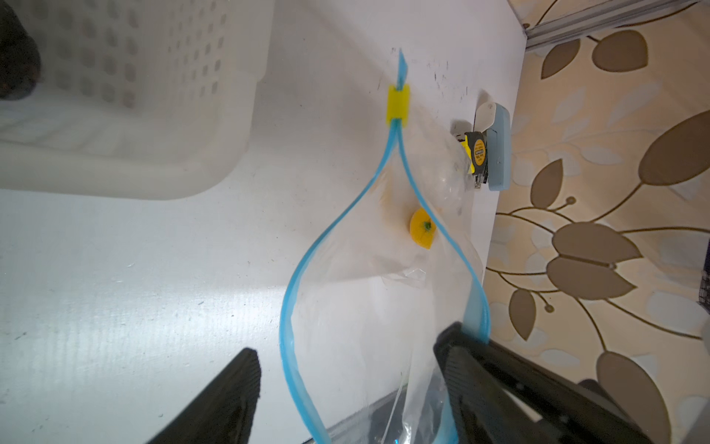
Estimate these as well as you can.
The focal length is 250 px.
From the camera's point of view, how much farther is the spot at pixel <518, 194> than the spot at pixel <169, 310>?
Relative to the camera, the spot at pixel <518, 194> is deeper than the spot at pixel <169, 310> by 42.0 cm.
Estimate how far the spot at pixel <169, 310> lies from the spot at pixel <226, 261> in the physical scene.
The 3D distance between the spot at pixel <226, 261> and the spot at pixel <169, 310> comes to 5.4 cm.
Quick one: depth of the spot at pixel <504, 85>?
The camera sees the spot at pixel <504, 85> at a depth of 52.5 cm.
quick q: the spot at pixel <226, 261> farther from cam than the spot at pixel <280, 290>? Yes or no?
no
Estimate the distance that separates the spot at pixel <309, 150> and the spot at pixel <504, 85>.
Measured point to point, the spot at pixel <309, 150> and the spot at pixel <504, 85> are 49.5 cm apart.
